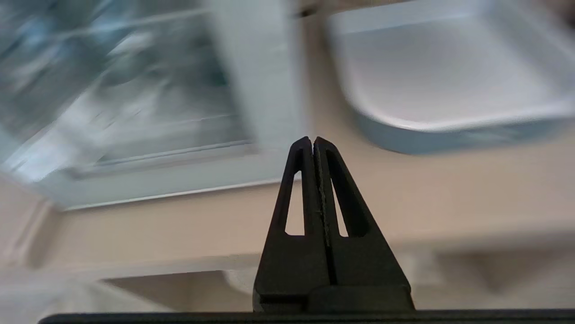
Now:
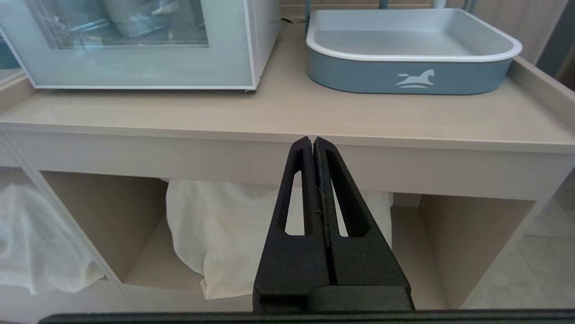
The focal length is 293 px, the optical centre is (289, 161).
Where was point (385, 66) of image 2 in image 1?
[448, 131]
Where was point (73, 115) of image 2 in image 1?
[123, 246]
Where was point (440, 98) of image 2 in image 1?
[505, 148]
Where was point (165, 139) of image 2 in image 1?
[230, 257]
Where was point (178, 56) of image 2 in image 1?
[219, 165]
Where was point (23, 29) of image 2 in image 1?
[35, 171]
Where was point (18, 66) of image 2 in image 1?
hidden
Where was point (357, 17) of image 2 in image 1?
[377, 14]
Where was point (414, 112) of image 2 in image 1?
[484, 179]
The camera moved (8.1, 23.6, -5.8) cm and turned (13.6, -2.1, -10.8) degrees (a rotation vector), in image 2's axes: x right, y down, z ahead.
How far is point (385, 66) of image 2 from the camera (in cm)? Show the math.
In image 1: (448, 131)
Lens distortion: small
With the camera's turn undone = (448, 131) rotated by (-13.6, 2.1, 10.8) degrees = (461, 233)
Parallax in y = 233 − 66 = 167 px
Pixels from centre = 233 − 161 = 72 px
Depth = (focal length × move down − pixels from centre × move ahead) ÷ parallax = (293 × 23.6 − 72 × (-5.8)) ÷ 167 = (6914.8 − (-417.6)) ÷ 167 = 7332.4 ÷ 167 = 43.9 cm
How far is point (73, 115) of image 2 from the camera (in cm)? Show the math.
In image 1: (123, 246)
Lens distortion: small
With the camera's turn undone = (123, 246) rotated by (-13.6, 2.1, 10.8) degrees = (102, 290)
Parallax in y = 290 − 115 = 175 px
Pixels from centre = 290 − 161 = 129 px
Depth = (focal length × move down − pixels from centre × move ahead) ÷ parallax = (293 × 23.6 − 129 × (-5.8)) ÷ 175 = (6914.8 − (-748.2)) ÷ 175 = 7663 ÷ 175 = 43.8 cm
